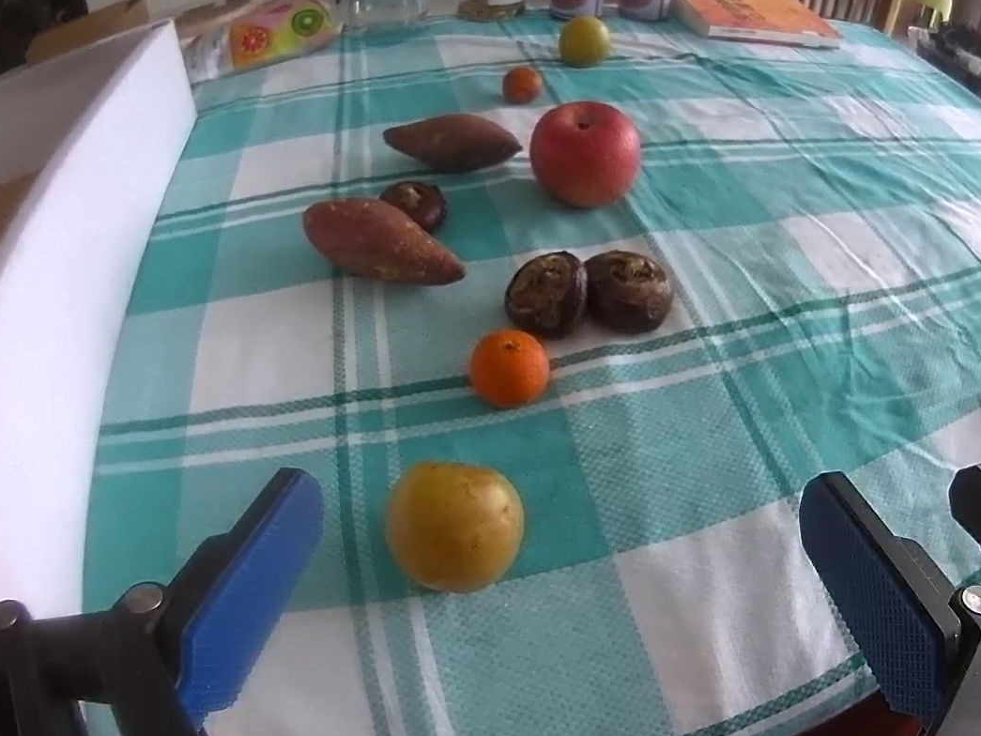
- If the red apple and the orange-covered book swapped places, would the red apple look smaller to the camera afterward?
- yes
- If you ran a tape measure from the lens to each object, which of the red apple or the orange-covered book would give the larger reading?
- the orange-covered book
